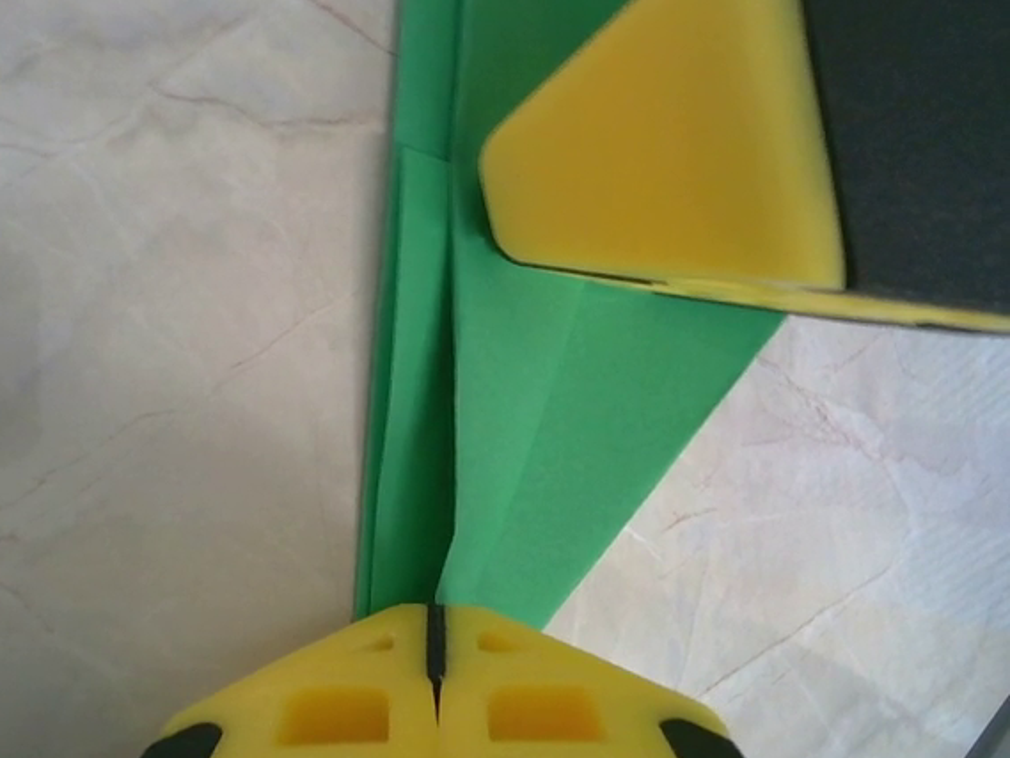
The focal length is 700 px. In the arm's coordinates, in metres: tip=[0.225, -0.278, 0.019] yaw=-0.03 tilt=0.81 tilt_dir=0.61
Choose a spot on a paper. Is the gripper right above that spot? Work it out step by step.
Paper: at (567, 416)
Going straight down, the gripper lands at: (415, 635)
Gap right in the picture ≈ 0.027 m
Gap up in the picture ≈ 0.029 m
Picture right, in the arm's axes = (cos(yaw), sin(yaw)) = (cos(-0.03), sin(-0.03)) = (1.000, -0.030)
Picture up, in the arm's axes = (-sin(yaw), cos(yaw)) = (0.030, 1.000)
Move = gap right * picture right + gap up * picture up = 0.027 * (1.000, -0.030) + 0.029 * (0.030, 1.000) = (0.028, 0.028) m
Goal = tip + move = (0.225, -0.278) + (0.028, 0.028) = (0.253, -0.250) m
Length of the move = sqrt(0.028^2 + 0.028^2) = 0.040 m
Lined up (within 0.02 m)? 0.040 >= 0.02, so no
